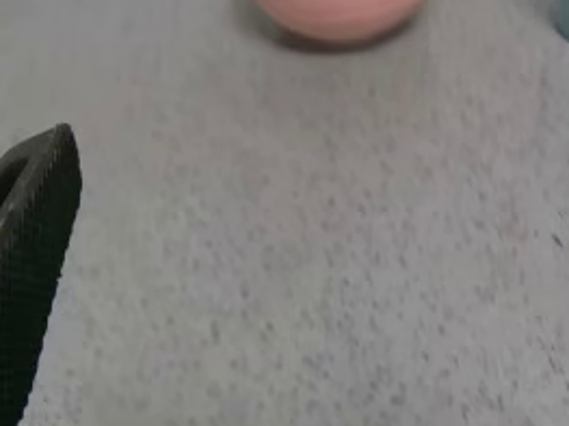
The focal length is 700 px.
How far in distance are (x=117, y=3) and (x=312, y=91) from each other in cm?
21.8

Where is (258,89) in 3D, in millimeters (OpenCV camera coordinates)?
(-17, -83, 464)

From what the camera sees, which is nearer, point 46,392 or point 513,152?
point 46,392

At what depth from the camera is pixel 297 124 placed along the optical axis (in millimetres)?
435

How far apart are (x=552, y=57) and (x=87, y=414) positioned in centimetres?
35.3

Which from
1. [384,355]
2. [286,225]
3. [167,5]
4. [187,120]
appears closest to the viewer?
[384,355]

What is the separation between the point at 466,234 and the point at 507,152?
69mm

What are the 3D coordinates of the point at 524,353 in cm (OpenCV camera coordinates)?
(10.4, 6.1, 30.7)

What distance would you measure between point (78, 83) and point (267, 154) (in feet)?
0.549

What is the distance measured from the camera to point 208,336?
0.332m

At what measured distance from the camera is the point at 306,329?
32.9 centimetres

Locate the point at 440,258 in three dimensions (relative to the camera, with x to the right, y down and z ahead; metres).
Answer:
(0.077, 0.022, 0.349)

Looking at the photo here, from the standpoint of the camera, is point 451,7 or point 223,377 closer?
point 223,377

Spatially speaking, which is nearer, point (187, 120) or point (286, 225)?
point (286, 225)

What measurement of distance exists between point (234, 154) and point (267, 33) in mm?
135

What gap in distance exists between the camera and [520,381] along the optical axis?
0.978 feet

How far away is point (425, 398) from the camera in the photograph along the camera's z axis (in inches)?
11.71

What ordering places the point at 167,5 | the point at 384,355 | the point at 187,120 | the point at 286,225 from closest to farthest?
the point at 384,355 → the point at 286,225 → the point at 187,120 → the point at 167,5

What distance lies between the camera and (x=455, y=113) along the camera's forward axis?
424mm

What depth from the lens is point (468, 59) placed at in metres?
0.461

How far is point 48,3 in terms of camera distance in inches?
23.16

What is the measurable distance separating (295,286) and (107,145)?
17.0 centimetres

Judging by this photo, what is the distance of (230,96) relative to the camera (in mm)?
464
